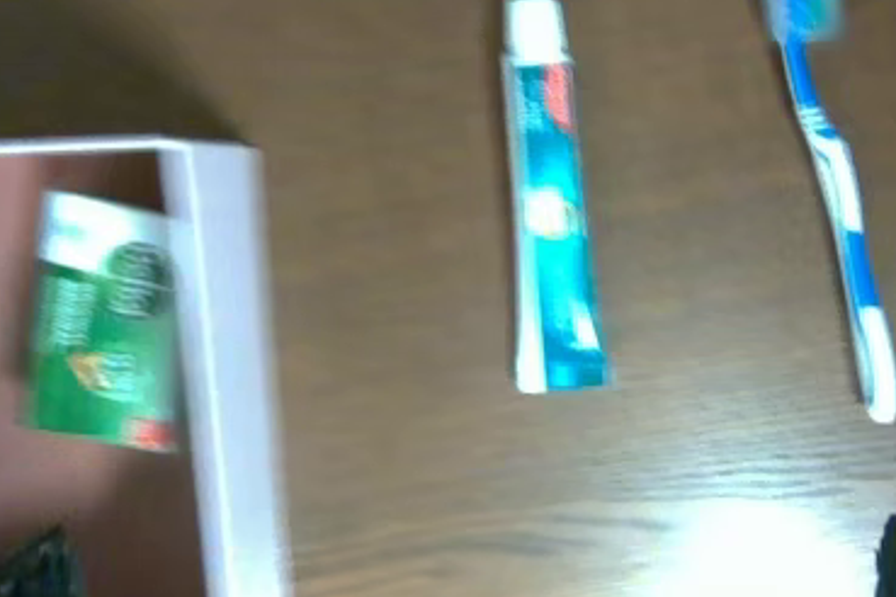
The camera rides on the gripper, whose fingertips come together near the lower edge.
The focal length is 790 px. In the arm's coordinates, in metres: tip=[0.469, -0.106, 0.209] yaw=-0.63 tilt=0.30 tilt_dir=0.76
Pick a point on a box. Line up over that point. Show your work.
Box: pixel (171, 515)
Spot straight below the gripper: (431, 297)
Offset right in the picture ≈ -0.106 m
Offset up in the picture ≈ -0.089 m
Picture right, in the arm's axes = (cos(yaw), sin(yaw)) = (cos(-0.63), sin(-0.63)) = (0.808, -0.589)
Picture up, in the arm's axes = (-sin(yaw), cos(yaw)) = (0.589, 0.808)
Move = offset right · picture right + offset up · picture up = -0.106 · (0.808, -0.589) + (-0.089) · (0.589, 0.808) = (-0.138, -0.009) m
New position = tip + move = (0.469, -0.106) + (-0.138, -0.009) = (0.331, -0.115) m
Distance to move = √((-0.138)² + (-0.009)²) = 0.138 m
Lined up already (within 0.02 m)? 0.138 ≥ 0.02, so no
